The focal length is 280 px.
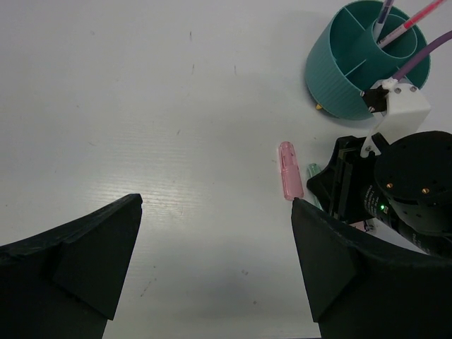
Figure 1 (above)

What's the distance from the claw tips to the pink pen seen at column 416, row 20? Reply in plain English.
Distance from the fingertips to the pink pen seen at column 416, row 20: 34.6 cm.
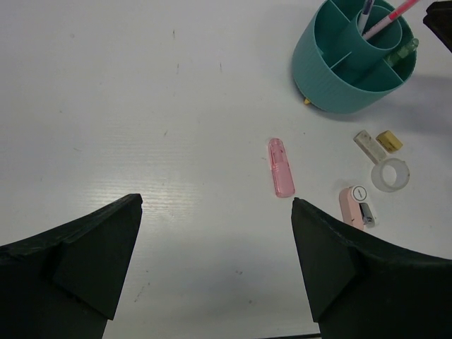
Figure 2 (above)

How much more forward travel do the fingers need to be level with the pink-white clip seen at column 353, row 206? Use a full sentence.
The approach-axis offset between the TCP and the pink-white clip seen at column 353, row 206 is 12.5 cm.
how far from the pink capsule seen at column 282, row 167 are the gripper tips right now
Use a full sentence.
Measured at the fingertips, my distance to the pink capsule seen at column 282, row 167 is 25.6 cm.
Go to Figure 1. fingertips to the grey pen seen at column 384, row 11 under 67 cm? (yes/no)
yes
